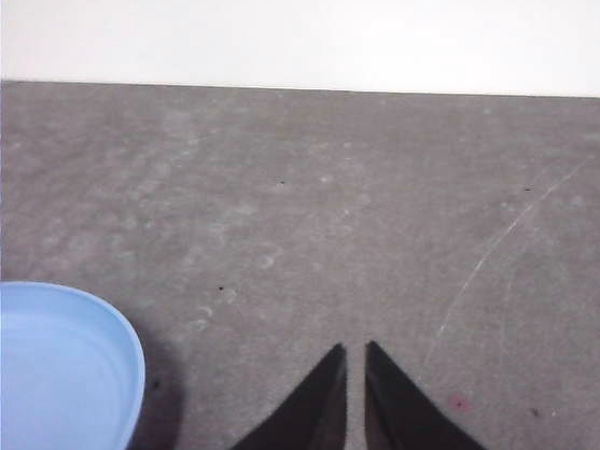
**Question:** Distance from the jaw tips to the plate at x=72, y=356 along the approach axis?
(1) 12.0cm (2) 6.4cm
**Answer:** (1) 12.0cm

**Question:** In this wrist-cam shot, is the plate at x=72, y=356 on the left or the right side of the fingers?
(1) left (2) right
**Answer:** (1) left

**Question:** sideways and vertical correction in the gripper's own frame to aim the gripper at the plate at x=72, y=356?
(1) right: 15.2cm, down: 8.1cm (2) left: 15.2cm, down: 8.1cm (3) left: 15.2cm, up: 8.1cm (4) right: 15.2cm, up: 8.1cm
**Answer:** (2) left: 15.2cm, down: 8.1cm

